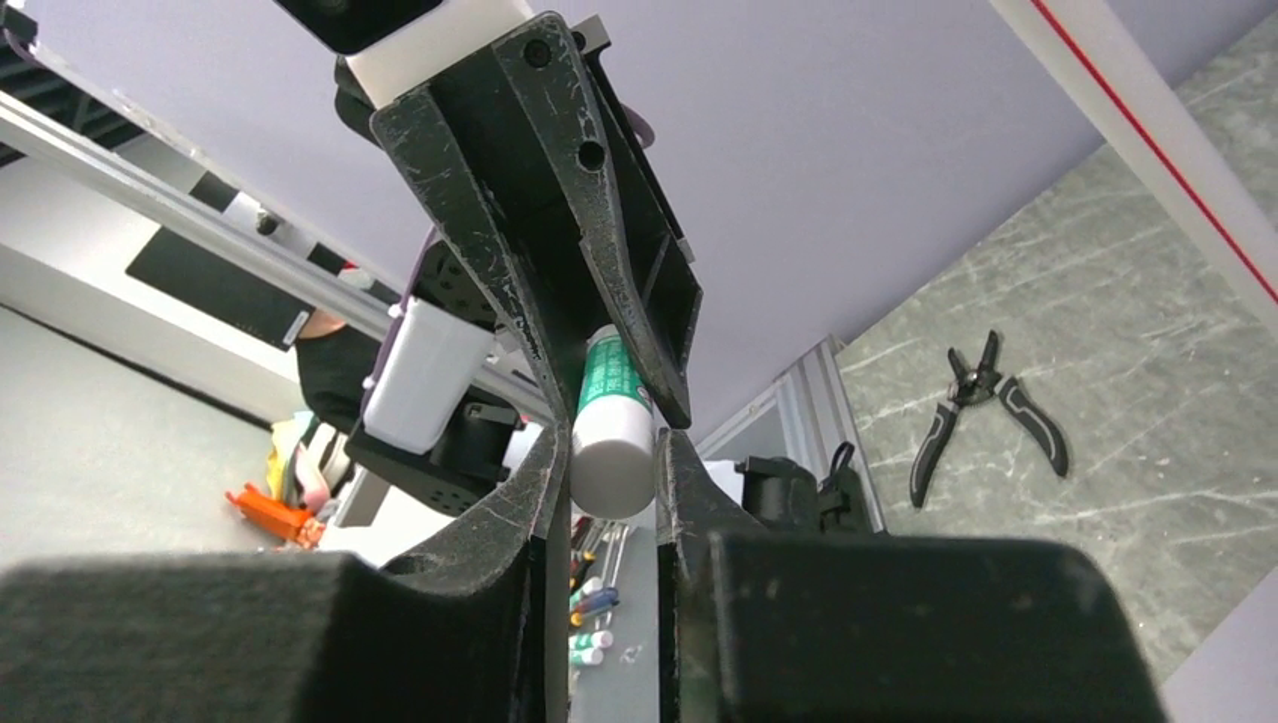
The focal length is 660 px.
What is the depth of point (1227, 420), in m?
0.418
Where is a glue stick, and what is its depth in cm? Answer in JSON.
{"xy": [609, 470], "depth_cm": 13.2}
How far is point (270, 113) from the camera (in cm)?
68.8
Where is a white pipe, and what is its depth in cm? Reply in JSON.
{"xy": [1173, 176], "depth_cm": 26.2}
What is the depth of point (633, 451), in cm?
13.2
